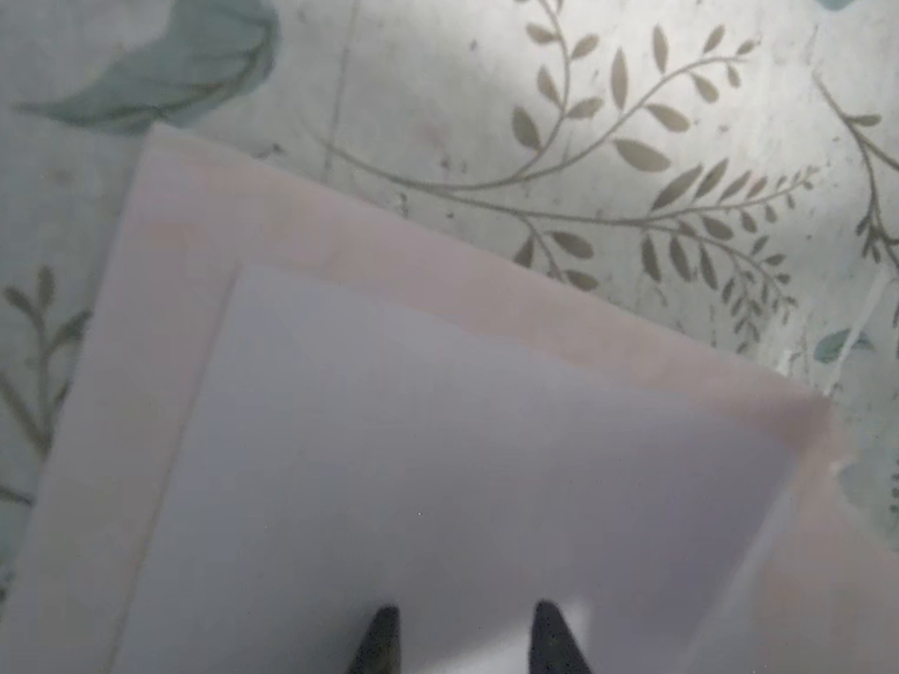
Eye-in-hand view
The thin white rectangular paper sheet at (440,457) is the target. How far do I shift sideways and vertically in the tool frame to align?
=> left by 2 millimetres; up by 25 millimetres
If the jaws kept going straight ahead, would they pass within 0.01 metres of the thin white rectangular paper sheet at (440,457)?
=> no
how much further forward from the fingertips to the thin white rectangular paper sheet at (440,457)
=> 13 millimetres
